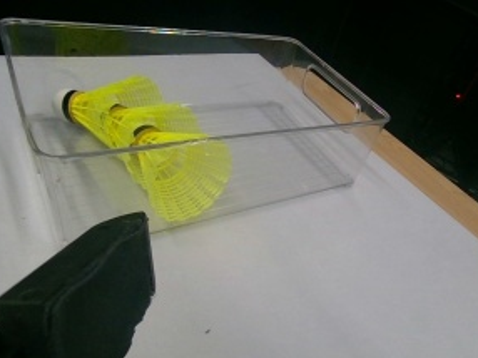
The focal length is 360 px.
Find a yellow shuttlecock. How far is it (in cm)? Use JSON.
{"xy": [181, 171], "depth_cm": 21.9}
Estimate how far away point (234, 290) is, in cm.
23.6
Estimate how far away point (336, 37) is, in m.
1.35
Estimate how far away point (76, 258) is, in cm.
6.6
